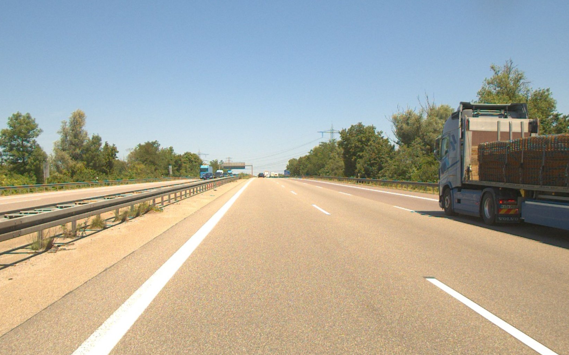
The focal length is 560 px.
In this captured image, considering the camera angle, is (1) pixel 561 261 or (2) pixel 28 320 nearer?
(2) pixel 28 320

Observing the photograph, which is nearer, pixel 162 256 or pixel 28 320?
pixel 28 320

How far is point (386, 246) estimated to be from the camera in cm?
1167

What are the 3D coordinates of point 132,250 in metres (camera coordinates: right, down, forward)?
(-2.87, 1.31, 10.58)

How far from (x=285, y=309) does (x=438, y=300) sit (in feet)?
6.30

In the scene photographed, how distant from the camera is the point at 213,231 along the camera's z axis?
14184 mm

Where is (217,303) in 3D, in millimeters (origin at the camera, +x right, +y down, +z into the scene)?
(-769, 1369, 6415)

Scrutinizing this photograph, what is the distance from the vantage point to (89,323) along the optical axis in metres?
5.59

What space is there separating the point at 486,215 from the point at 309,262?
10.0 meters

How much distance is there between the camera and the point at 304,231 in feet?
47.0

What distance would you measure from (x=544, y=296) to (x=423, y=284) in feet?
4.91

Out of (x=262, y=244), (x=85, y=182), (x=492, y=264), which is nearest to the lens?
(x=492, y=264)

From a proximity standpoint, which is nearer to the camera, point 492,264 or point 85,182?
point 492,264

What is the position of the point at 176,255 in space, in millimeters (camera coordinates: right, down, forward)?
(-1923, 1322, 10002)

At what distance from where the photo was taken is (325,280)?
7.88m

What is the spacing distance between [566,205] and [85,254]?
34.8 ft

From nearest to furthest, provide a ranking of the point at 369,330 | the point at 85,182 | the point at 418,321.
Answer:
the point at 369,330
the point at 418,321
the point at 85,182

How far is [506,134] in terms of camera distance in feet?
60.8

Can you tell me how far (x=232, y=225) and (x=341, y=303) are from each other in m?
9.13

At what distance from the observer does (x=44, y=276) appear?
802cm

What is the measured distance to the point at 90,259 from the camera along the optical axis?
952cm

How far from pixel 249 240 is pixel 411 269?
4379 mm

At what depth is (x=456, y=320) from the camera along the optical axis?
5878 mm
